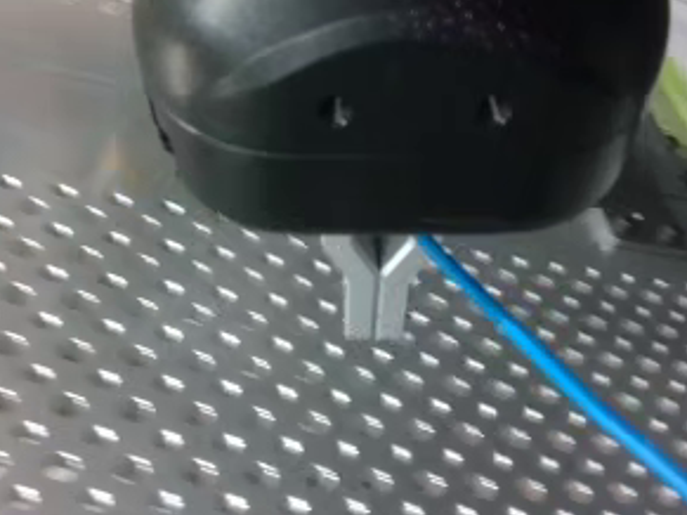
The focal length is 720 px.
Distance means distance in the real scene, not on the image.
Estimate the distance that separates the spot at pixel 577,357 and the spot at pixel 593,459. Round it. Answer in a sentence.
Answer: The spot at pixel 593,459 lies at a distance from the spot at pixel 577,357 of about 5 centimeters.
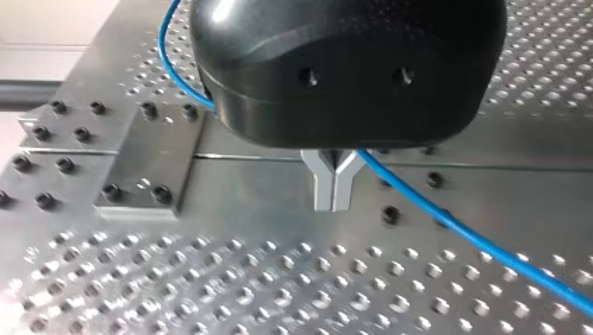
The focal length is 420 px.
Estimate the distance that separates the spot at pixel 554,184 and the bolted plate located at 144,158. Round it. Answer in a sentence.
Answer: The bolted plate located at 144,158 lies at a distance from the spot at pixel 554,184 of about 27 centimeters.
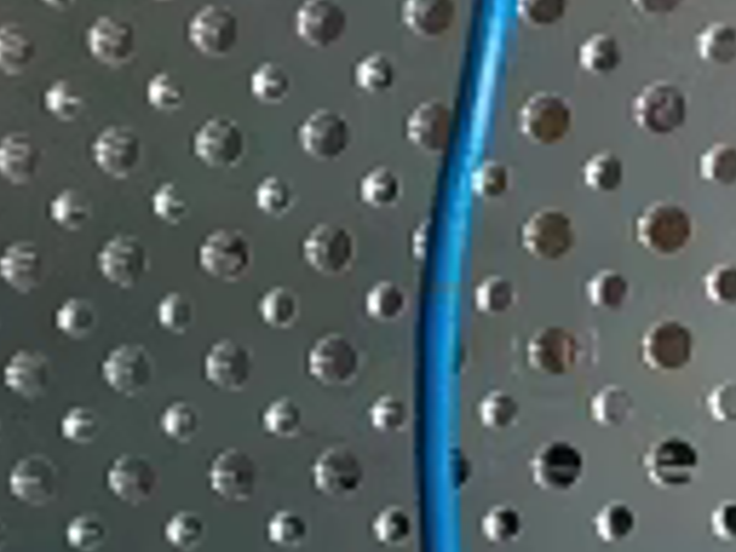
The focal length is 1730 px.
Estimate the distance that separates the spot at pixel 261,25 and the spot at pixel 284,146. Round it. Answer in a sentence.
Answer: The spot at pixel 284,146 lies at a distance from the spot at pixel 261,25 of about 2 centimeters.
